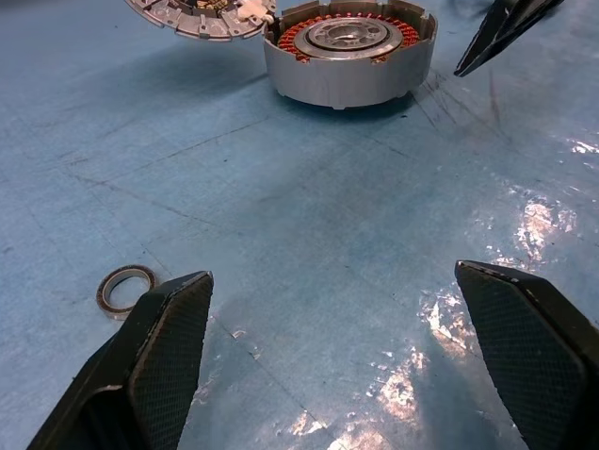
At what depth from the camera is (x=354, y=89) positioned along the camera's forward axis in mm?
182

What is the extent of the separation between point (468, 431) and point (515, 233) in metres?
0.079

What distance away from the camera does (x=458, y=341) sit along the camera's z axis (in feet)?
0.375

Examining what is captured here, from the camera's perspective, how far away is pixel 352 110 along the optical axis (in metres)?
0.204

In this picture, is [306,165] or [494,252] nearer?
[494,252]

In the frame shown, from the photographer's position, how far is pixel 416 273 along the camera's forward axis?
132mm

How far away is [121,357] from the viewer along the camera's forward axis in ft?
0.208

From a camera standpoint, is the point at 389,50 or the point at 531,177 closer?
the point at 531,177

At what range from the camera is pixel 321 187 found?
16.3 centimetres

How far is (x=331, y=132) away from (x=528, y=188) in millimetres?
94

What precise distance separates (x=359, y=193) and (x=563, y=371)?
0.106 m

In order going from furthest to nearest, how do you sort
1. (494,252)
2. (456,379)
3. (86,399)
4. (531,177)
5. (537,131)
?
(537,131), (531,177), (494,252), (456,379), (86,399)

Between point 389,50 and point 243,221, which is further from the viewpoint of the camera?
point 389,50

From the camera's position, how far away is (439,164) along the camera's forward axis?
0.561ft

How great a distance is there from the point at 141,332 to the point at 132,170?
0.417 feet

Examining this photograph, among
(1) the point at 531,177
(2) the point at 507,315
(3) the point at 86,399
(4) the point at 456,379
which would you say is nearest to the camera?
(3) the point at 86,399

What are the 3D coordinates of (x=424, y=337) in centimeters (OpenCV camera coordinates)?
(3.9, 3.5, 11.6)

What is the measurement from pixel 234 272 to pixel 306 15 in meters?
0.178

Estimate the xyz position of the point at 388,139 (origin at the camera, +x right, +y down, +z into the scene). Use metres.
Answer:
(0.045, -0.043, 0.185)

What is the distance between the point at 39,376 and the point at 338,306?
95 millimetres

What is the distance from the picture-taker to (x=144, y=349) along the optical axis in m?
0.065

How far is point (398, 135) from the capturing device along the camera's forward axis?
0.615 feet

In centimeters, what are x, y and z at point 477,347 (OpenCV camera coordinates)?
(5.5, 3.8, 11.3)
